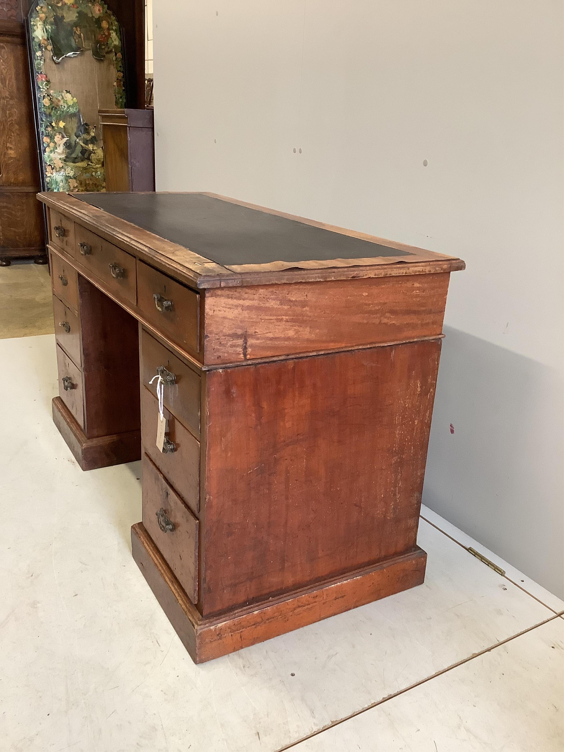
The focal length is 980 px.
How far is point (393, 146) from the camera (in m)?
2.850
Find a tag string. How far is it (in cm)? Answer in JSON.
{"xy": [159, 392], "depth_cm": 227.1}
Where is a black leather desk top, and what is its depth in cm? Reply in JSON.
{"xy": [231, 229], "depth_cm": 247.5}
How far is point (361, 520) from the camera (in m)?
2.385
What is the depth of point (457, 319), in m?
2.701
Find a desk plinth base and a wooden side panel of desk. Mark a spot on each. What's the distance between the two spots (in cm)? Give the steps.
Desk plinth base: pixel (271, 611), depth ≈ 230.6 cm
Wooden side panel of desk: pixel (312, 468), depth ≈ 225.7 cm
Offset in the image plane ≈ 35.4 cm
Depth offset = 230.6 − 225.7 = 4.9 cm
Straight-line distance = √(offset in the image plane² + depth offset²) = √(35.4² + 4.9²) = 35.7 cm
